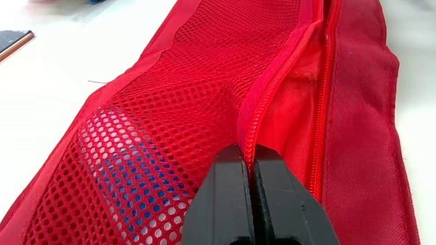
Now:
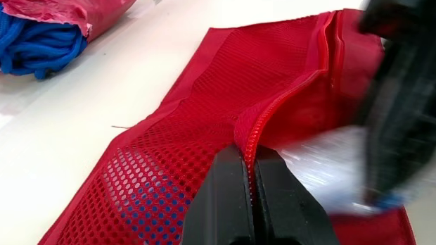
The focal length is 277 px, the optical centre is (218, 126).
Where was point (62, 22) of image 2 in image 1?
out of view
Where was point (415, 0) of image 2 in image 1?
out of view
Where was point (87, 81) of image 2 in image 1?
[142, 1]
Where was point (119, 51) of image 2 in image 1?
out of view
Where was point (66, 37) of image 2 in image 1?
out of view
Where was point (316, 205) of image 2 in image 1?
on the gripper
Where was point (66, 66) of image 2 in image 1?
out of view
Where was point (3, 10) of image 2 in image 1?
out of view
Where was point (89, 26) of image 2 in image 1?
out of view
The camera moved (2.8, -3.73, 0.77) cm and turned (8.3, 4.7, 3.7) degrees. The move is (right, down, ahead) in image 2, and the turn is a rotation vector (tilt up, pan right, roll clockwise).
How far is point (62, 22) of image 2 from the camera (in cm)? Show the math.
Same point in image 1: out of view, so can't triangulate
Depth by eye ≈ 31.5 cm
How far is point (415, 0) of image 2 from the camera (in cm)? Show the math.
Same point in image 1: out of view, so can't triangulate
Depth by eye ≈ 9.1 cm
